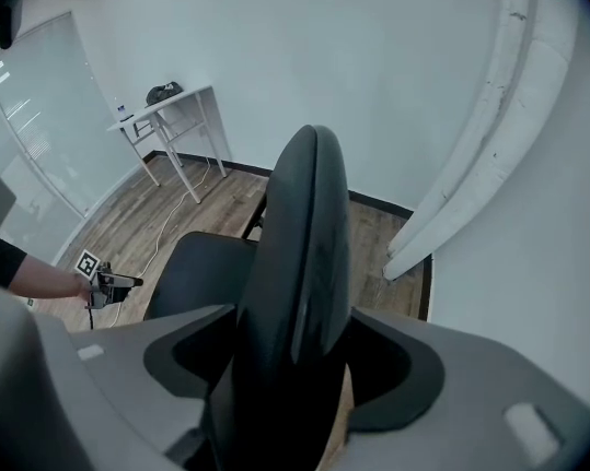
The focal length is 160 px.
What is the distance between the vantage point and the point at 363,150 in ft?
2.76

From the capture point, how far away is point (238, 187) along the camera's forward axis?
1307 millimetres

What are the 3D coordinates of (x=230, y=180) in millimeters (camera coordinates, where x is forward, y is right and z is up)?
(1368, -577, 488)

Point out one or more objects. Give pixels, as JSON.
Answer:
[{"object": "backrest", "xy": [302, 233]}, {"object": "white table", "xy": [164, 114]}]

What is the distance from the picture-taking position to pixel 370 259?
913mm

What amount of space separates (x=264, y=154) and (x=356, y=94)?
769 millimetres

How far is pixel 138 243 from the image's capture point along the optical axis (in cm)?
104.8

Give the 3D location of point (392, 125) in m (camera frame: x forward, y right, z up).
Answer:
(0.665, 0.495, 0.546)

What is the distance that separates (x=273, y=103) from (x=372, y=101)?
56.6cm

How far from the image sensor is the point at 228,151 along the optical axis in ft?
4.23

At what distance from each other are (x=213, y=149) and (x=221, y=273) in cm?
117.2

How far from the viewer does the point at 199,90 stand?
0.77 meters

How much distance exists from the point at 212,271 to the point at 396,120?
1020 mm

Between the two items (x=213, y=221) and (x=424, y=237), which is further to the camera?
(x=213, y=221)

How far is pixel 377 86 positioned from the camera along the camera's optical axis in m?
0.55

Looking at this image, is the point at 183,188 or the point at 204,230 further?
the point at 183,188

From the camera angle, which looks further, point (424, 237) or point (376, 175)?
point (376, 175)

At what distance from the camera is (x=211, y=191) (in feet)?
4.28
